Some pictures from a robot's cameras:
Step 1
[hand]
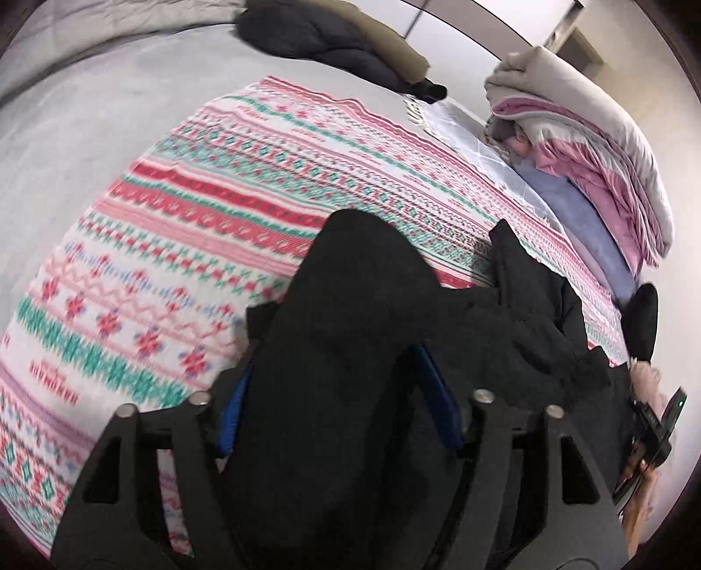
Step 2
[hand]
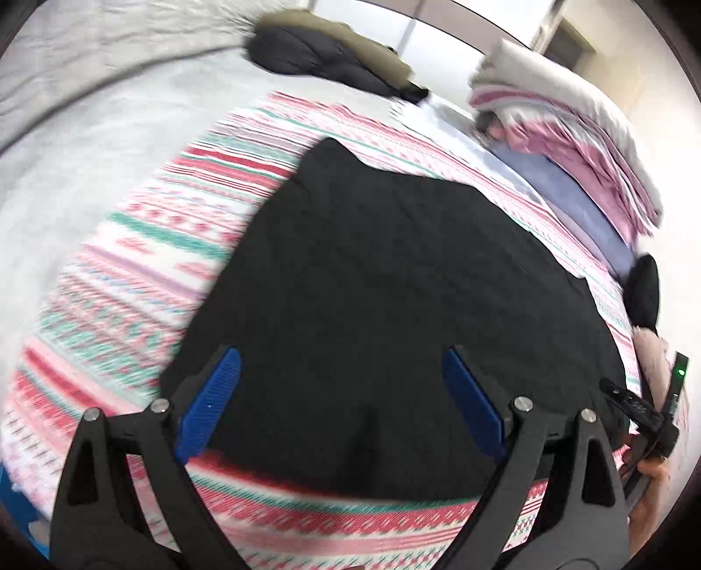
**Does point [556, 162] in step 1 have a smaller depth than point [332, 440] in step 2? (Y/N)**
N

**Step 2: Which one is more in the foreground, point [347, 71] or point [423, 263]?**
point [423, 263]

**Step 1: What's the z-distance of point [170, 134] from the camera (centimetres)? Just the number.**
17.6

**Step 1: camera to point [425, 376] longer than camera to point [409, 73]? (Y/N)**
N

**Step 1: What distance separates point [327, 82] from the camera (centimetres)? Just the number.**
35.4

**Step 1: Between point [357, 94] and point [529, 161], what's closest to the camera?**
point [357, 94]

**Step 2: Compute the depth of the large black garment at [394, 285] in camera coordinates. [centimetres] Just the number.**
22.9

